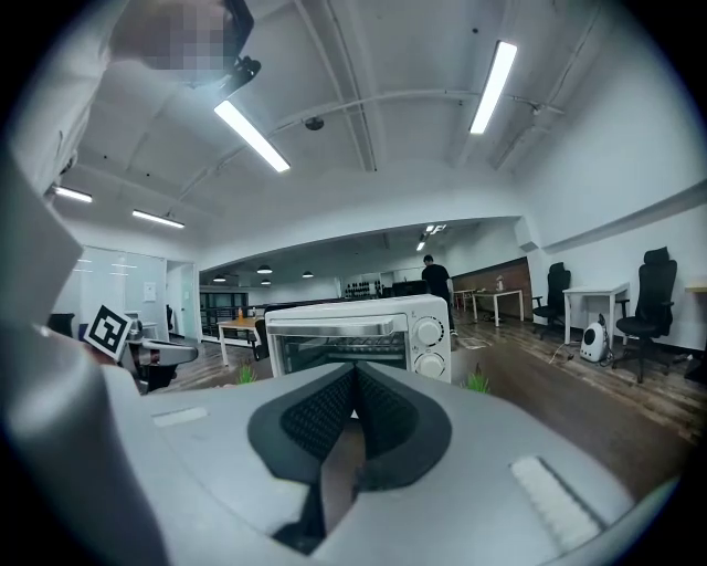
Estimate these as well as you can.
Find the oven. Give the pixel, then the depth in metres. Not visible? Then just say N/A.
Answer: (359, 333), 0.29 m
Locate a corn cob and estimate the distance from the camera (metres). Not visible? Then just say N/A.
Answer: N/A
